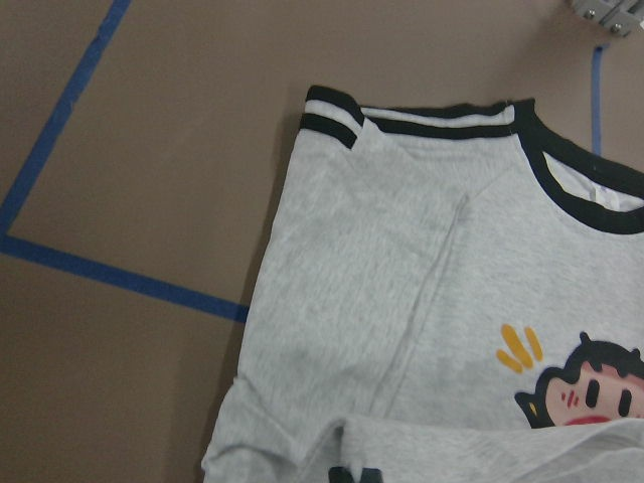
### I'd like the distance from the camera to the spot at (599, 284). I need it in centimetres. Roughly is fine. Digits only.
36

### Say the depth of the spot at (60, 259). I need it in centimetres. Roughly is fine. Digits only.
26

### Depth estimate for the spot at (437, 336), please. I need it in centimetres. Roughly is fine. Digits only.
31

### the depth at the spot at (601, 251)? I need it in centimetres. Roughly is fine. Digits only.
37

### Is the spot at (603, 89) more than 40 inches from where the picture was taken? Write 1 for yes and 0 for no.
0

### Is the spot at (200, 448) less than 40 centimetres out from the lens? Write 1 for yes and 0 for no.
1

